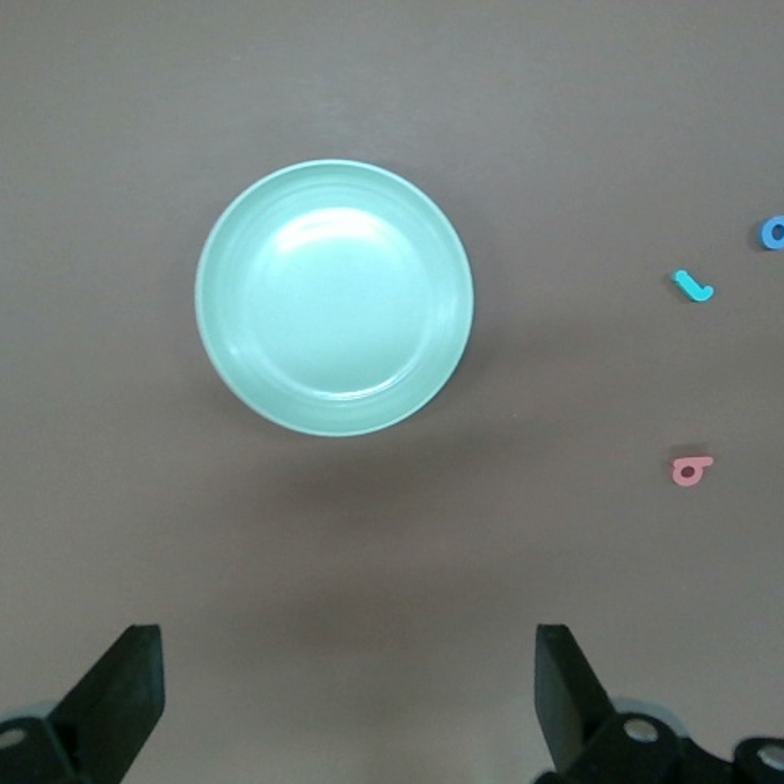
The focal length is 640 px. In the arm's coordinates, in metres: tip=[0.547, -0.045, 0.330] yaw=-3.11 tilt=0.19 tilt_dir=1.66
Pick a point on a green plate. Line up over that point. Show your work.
Green plate: pixel (337, 281)
Spot straight below the gripper: (371, 362)
Gap right in the picture ≈ -0.024 m
Gap up in the picture ≈ 0.061 m
Picture right, in the arm's axes = (cos(yaw), sin(yaw)) = (cos(-3.11), sin(-3.11)) = (-1.000, -0.032)
Picture up, in the arm's axes = (-sin(yaw), cos(yaw)) = (0.032, -1.000)
Move = gap right × picture right + gap up × picture up = -0.024 × (-1.000, -0.032) + 0.061 × (0.032, -1.000) = (0.026, -0.060) m
New position = tip + move = (0.547, -0.045) + (0.026, -0.060) = (0.573, -0.105) m
Length of the move = √(0.026² + (-0.060)²) = 0.065 m
Lined up already (within 0.02 m)? 0.065 ≥ 0.02, so no
